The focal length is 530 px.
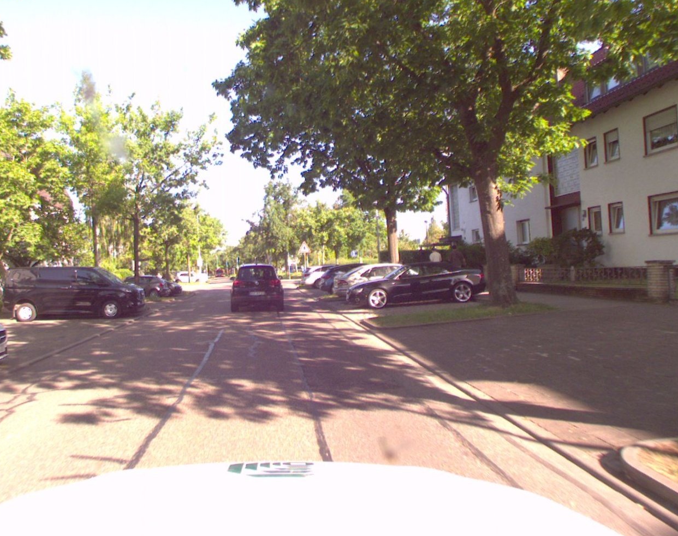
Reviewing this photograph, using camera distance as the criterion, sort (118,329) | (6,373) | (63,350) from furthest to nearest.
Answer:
(118,329) > (63,350) > (6,373)

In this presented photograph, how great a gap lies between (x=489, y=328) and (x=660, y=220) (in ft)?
42.8

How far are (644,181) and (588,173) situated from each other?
3330mm

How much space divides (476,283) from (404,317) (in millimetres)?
4995

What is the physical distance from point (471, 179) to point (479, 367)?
760 cm

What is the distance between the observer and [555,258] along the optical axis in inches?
917

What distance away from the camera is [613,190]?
22.5 metres

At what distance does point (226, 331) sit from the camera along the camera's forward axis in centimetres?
1243

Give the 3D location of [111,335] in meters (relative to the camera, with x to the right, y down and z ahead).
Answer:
(-6.14, 1.78, 13.39)

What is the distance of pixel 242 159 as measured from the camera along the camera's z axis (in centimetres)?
2194

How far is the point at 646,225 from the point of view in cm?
2093

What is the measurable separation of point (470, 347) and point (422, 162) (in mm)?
8296

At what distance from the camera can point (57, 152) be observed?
63.8 feet

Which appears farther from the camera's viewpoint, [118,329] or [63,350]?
[118,329]

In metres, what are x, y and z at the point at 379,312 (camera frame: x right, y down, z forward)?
(0.95, 1.17, 14.50)

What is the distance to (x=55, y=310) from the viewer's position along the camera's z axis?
58.5 feet

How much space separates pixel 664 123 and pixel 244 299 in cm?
1551

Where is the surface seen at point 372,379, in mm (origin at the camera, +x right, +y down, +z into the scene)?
(373, 1468, 7241)

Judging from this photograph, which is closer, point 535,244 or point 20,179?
point 20,179

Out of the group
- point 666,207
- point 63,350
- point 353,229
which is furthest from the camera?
point 353,229

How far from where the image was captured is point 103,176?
2141cm

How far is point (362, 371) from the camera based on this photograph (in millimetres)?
7735

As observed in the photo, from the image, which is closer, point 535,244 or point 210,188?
point 535,244
